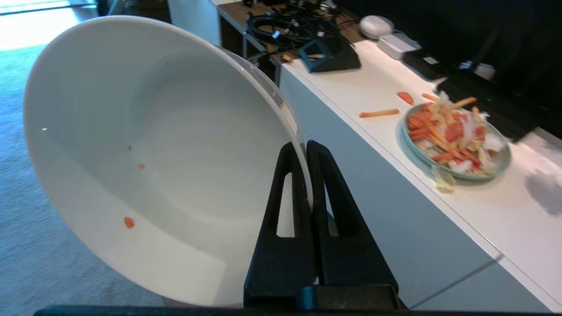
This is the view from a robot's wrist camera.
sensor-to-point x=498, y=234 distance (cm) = 43
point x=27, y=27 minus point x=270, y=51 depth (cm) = 80
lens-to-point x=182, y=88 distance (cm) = 15
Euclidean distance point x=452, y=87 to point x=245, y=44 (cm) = 55
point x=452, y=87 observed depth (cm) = 65
